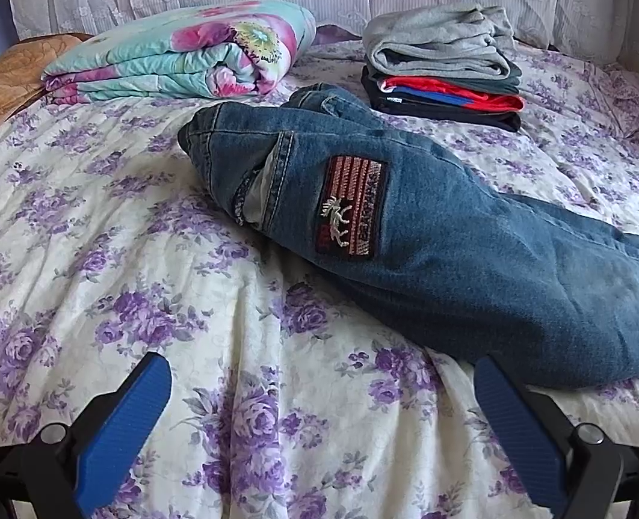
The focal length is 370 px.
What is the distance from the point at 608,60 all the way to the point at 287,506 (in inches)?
45.12

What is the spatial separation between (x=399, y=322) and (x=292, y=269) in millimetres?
79

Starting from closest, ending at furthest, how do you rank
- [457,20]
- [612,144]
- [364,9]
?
[457,20] < [612,144] < [364,9]

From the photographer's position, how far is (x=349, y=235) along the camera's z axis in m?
0.203

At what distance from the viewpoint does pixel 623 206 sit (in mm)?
364

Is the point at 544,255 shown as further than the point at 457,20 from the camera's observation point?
No

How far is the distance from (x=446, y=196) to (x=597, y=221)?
207mm

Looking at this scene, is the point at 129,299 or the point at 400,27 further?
the point at 400,27

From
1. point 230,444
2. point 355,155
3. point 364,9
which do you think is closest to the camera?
point 230,444

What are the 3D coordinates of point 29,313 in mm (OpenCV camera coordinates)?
(-180, 34, 177)

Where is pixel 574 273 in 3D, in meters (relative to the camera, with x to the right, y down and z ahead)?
(0.179, 0.011, 0.217)

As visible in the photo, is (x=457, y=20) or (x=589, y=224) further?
(x=457, y=20)

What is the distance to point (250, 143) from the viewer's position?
227 millimetres

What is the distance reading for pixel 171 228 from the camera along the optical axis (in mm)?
238

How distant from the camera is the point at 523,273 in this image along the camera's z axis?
7.85 inches

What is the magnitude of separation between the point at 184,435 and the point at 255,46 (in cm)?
49.1

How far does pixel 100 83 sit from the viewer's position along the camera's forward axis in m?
0.483

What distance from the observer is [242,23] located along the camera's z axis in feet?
1.545

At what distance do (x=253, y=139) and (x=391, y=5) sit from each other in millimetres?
751

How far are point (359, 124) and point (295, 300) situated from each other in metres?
0.123

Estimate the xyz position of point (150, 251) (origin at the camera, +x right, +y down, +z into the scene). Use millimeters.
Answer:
(-109, -5, 221)

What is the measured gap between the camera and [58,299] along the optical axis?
191 mm

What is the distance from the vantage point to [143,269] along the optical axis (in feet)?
0.679
